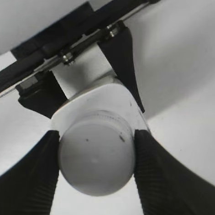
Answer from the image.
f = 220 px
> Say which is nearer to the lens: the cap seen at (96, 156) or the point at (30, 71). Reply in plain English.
The closer one is the cap seen at (96, 156).
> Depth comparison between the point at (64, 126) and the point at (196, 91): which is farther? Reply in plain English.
Farther: the point at (196, 91)
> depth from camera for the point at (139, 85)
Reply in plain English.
8.6 inches from the camera.
